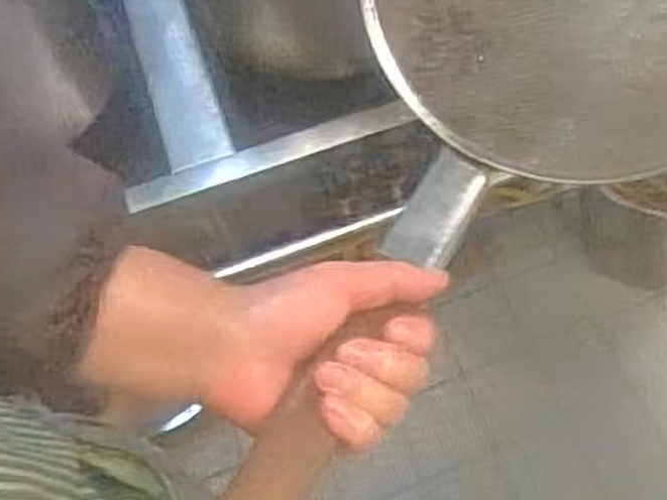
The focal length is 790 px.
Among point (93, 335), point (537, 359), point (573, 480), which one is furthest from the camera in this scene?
point (537, 359)

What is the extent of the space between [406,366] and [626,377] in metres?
1.17

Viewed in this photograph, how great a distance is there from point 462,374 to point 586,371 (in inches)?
9.31

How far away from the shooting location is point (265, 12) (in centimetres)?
137.8

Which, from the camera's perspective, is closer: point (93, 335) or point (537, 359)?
point (93, 335)

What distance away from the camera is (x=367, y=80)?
1408mm

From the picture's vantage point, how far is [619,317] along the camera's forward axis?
148.0 centimetres

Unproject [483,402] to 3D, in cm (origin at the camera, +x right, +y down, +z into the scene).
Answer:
(28.3, 28.2, 146.5)

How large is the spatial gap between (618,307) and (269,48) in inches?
32.41

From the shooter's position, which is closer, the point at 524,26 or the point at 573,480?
the point at 524,26

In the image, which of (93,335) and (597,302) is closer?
(93,335)

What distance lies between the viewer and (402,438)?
4.541 ft

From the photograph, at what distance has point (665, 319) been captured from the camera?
1.45 m

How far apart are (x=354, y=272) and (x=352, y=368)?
0.158ft

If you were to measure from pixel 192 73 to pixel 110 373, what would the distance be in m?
1.24

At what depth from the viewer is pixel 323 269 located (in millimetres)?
408

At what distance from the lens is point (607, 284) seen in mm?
1511

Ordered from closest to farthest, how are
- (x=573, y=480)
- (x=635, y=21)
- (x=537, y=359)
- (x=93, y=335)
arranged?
(x=93, y=335) → (x=635, y=21) → (x=573, y=480) → (x=537, y=359)

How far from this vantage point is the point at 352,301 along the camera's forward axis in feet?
1.33

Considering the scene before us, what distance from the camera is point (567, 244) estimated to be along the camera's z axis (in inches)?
60.74

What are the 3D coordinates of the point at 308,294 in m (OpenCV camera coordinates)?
(-0.011, 0.021, 0.404)

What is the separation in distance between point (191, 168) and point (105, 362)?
954 millimetres

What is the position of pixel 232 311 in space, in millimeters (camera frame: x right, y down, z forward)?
(-47, 29, 401)
